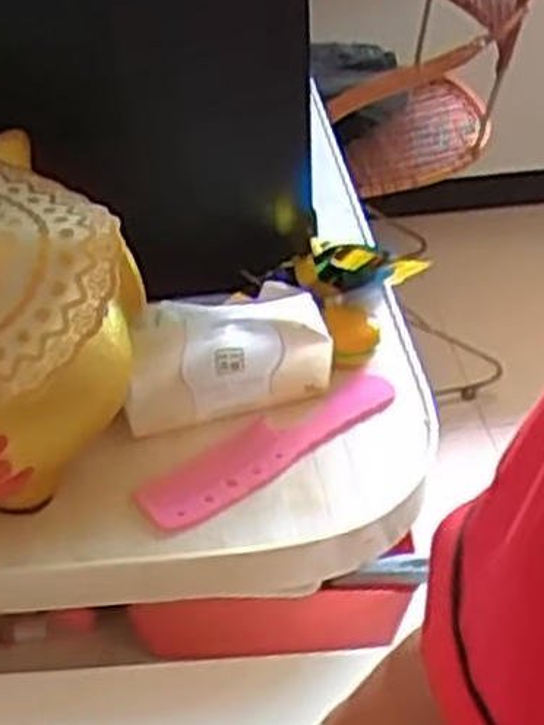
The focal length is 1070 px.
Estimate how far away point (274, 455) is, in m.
0.712
